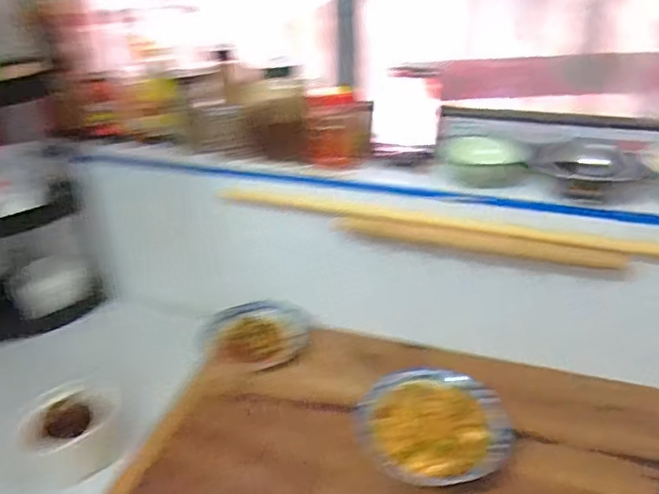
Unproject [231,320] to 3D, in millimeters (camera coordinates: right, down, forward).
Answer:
(-178, 133, 1000)

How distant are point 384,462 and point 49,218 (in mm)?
792

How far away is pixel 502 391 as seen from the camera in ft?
3.311

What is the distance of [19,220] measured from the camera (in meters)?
1.054

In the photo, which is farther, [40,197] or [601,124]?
[40,197]

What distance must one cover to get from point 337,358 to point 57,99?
2.292 ft

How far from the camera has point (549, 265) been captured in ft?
3.200

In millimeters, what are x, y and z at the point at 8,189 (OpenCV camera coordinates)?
(-591, -107, 1012)

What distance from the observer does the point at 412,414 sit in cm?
78.7

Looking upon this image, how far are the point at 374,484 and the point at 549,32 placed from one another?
88.9 centimetres

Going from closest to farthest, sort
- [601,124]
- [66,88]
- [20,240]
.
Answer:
[601,124], [66,88], [20,240]

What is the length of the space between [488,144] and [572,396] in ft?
1.523

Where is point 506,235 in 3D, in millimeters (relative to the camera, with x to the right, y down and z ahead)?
(304, -20, 942)

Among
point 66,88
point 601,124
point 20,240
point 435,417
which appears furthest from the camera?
point 20,240

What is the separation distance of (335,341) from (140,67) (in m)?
0.630

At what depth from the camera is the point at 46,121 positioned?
1.010 meters

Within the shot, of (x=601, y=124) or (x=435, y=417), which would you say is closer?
(x=435, y=417)

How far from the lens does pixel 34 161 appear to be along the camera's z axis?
3.357ft

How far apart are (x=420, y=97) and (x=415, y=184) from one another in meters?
0.146

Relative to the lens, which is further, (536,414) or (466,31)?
(466,31)

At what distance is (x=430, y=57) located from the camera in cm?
121.8

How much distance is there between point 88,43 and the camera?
995 mm

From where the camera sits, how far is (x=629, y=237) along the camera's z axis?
85.1cm
